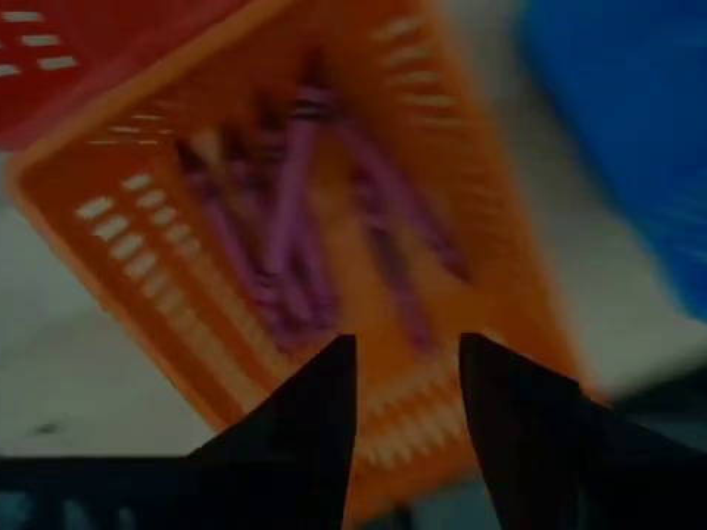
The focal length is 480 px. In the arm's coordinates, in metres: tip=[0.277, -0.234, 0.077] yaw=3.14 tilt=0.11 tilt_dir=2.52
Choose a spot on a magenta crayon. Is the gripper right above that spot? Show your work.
Magenta crayon: pixel (371, 208)
Going straight down, the gripper lands at: (378, 235)
Offset right in the image ≈ -0.003 m
Offset up in the image ≈ 0.011 m
Image right, in the arm's axes = (cos(yaw), sin(yaw)) = (cos(3.14), sin(3.14)) = (-1.000, 0.002)
Image up, in the arm's axes = (-sin(yaw), cos(yaw)) = (-0.002, -1.000)
Move = offset right × image right + offset up × image up = -0.003 × (-1.000, 0.002) + 0.011 × (-0.002, -1.000) = (0.003, -0.011) m
Goal = tip + move = (0.277, -0.234) + (0.003, -0.011) = (0.280, -0.245) m
Length of the move = √(0.003² + (-0.011)²) = 0.011 m
Lined up (within 0.02 m)? 0.011 < 0.02, so yes
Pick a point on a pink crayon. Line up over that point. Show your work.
Pink crayon: pixel (205, 189)
Going straight down, the gripper lands at: (378, 235)
Offset right in the image ≈ -0.062 m
Offset up in the image ≈ 0.020 m
Image right, in the arm's axes = (cos(yaw), sin(yaw)) = (cos(3.14), sin(3.14)) = (-1.000, 0.002)
Image up, in the arm's axes = (-sin(yaw), cos(yaw)) = (-0.002, -1.000)
Move = offset right × image right + offset up × image up = -0.062 × (-1.000, 0.002) + 0.020 × (-0.002, -1.000) = (0.062, -0.020) m
Goal = tip + move = (0.277, -0.234) + (0.062, -0.020) = (0.339, -0.254) m
Length of the move = √(0.062² + (-0.020)²) = 0.065 m
Already lined up (within 0.02 m)? 0.065 ≥ 0.02, so no
